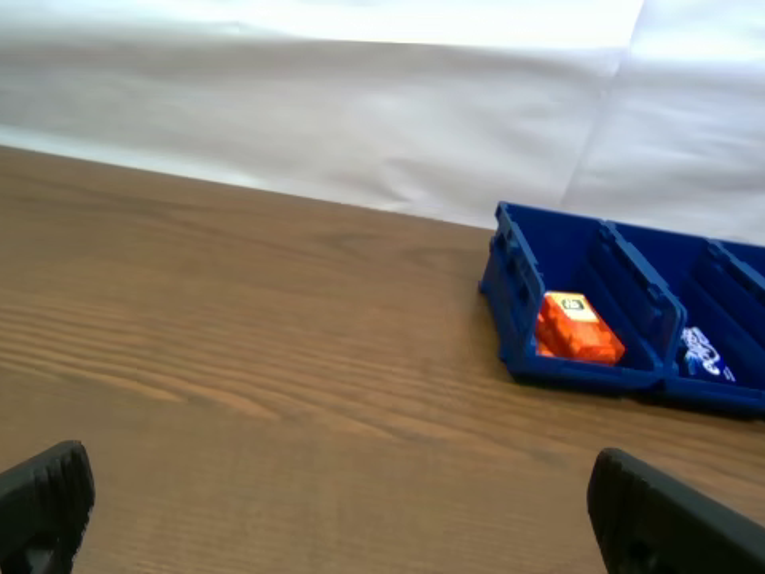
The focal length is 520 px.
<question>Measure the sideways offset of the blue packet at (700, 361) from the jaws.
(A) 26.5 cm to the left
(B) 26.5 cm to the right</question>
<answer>B</answer>
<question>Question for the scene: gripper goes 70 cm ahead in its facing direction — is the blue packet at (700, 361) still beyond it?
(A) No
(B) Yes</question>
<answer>A</answer>
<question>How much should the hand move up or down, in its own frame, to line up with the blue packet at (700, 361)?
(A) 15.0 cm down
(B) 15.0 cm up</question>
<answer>A</answer>
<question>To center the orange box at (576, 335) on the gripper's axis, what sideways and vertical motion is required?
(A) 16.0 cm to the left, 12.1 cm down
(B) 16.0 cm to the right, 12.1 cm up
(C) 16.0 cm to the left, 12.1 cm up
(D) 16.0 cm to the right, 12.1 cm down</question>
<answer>D</answer>
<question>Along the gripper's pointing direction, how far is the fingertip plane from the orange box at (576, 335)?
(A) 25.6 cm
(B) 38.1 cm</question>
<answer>A</answer>
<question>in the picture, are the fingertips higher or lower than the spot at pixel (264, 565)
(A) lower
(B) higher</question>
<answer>B</answer>
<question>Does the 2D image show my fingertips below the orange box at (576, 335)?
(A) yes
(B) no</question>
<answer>A</answer>
